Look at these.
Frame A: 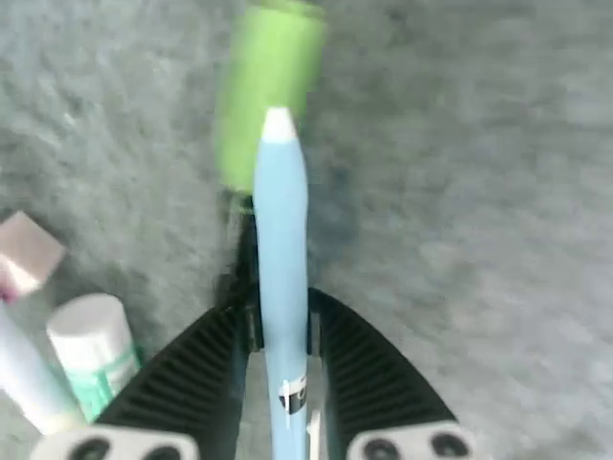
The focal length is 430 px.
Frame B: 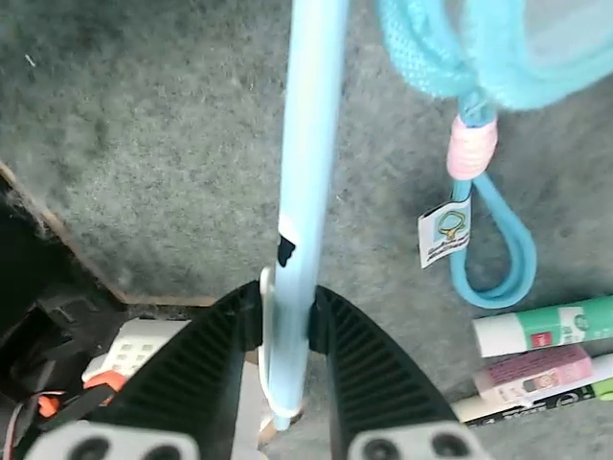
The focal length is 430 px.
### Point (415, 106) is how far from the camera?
17.9cm

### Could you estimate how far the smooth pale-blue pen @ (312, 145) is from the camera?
10.1cm

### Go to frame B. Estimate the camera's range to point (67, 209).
20.7cm

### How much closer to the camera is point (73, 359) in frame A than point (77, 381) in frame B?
13.9cm

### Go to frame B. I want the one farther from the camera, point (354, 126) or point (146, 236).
Point (146, 236)

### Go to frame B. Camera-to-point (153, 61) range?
17.3cm

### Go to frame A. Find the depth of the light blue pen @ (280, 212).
9.7cm

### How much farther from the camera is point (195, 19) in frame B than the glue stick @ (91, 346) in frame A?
4.7cm

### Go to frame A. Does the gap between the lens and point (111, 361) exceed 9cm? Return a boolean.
True

